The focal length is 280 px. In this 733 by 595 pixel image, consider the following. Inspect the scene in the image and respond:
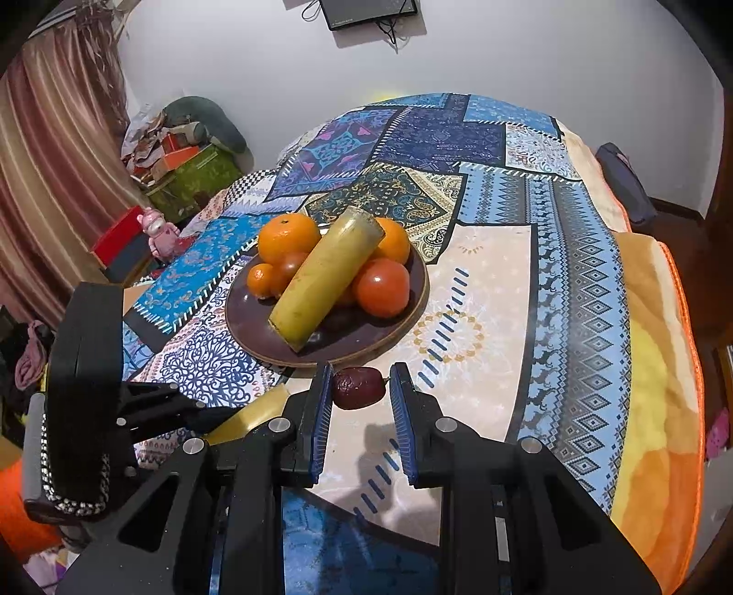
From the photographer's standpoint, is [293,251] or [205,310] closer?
[293,251]

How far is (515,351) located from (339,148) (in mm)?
473

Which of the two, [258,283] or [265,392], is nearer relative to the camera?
[265,392]

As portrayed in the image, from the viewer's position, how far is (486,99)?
1.514ft

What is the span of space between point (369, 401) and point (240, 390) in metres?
0.144

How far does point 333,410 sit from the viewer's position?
0.188m

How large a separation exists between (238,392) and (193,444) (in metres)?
0.158

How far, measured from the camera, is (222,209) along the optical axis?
36.77 inches

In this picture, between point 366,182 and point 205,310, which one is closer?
point 205,310

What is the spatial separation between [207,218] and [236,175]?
2.424 ft

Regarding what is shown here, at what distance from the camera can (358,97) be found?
1.115m

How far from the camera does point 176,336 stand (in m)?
0.278

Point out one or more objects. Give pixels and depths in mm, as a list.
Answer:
- small dark red fruit (356, 389): 112 mm

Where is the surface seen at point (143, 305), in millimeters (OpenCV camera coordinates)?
(-334, 4, 347)

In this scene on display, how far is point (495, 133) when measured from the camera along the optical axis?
0.379 meters

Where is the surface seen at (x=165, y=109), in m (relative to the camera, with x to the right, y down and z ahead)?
(-1.185, -1.194, 1.115)

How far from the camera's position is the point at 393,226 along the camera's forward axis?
249 mm

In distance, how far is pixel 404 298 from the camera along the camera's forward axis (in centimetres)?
21.0
